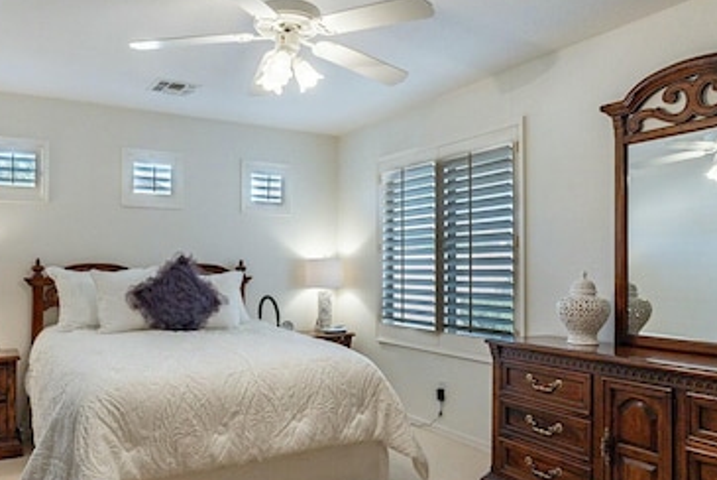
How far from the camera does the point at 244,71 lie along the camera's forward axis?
13.0ft

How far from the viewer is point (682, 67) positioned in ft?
10.1

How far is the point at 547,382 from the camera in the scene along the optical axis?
3.11 meters

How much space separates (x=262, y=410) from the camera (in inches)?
109

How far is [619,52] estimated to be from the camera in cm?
342

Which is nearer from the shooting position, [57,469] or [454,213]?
[57,469]

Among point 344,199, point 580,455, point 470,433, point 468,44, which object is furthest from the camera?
point 344,199

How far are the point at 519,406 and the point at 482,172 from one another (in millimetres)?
1728

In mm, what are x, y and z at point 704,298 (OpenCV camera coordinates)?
(1664, 287, 2968)

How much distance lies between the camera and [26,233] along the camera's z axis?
14.4 feet

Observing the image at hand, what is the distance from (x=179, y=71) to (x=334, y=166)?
227 centimetres

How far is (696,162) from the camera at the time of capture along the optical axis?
9.96 ft

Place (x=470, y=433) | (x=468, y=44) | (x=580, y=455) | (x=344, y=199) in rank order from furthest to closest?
1. (x=344, y=199)
2. (x=470, y=433)
3. (x=468, y=44)
4. (x=580, y=455)

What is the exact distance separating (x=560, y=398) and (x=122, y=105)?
13.0 ft

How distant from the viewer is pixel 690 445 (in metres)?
2.48

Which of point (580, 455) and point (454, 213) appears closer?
point (580, 455)

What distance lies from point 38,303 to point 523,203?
11.9 ft

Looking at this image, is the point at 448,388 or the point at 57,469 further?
the point at 448,388

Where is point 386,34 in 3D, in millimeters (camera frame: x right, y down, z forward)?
(144, -1159, 3412)

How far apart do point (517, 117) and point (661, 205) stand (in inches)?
46.8

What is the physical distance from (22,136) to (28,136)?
0.14 ft

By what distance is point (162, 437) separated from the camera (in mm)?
2495

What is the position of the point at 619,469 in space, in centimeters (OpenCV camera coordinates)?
(119, 106, 275)
